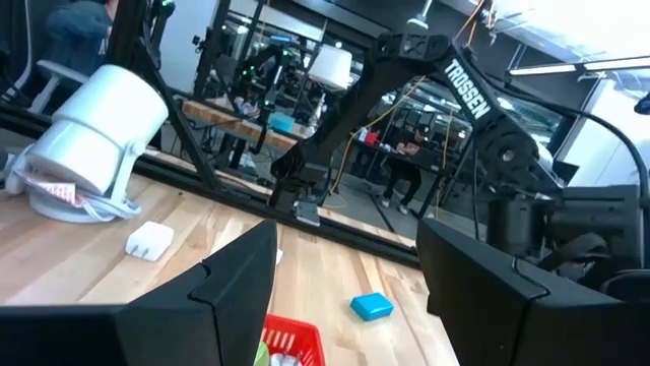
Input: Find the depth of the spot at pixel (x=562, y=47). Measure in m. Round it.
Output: Depth: 3.81 m.
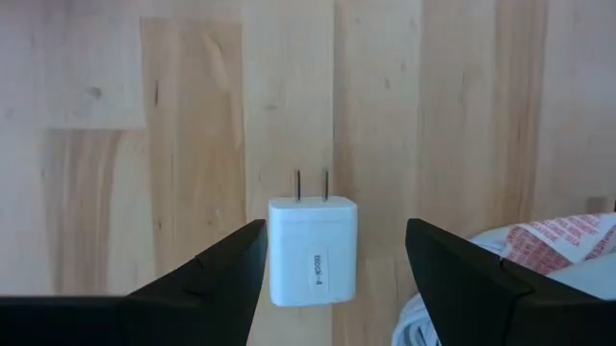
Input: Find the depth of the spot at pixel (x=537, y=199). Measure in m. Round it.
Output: Depth: 0.18 m.
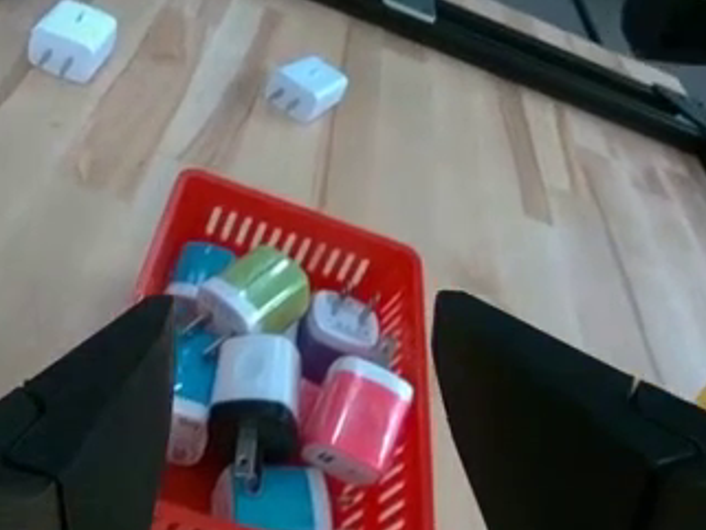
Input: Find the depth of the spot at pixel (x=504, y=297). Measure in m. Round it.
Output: Depth: 0.43 m.
